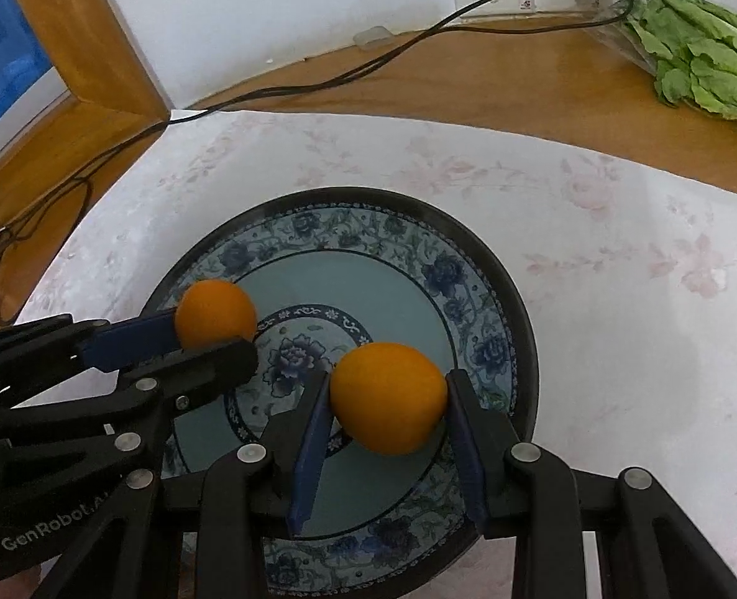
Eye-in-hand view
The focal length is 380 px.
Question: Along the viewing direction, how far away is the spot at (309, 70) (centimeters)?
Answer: 31.9 centimeters.

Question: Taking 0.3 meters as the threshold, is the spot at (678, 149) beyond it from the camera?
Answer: No.

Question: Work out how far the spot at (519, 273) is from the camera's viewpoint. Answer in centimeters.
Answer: It's 15.3 centimeters away.

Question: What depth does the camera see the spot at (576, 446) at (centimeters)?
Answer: Somewhere near 11.2 centimeters.

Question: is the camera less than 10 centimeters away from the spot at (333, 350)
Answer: No.

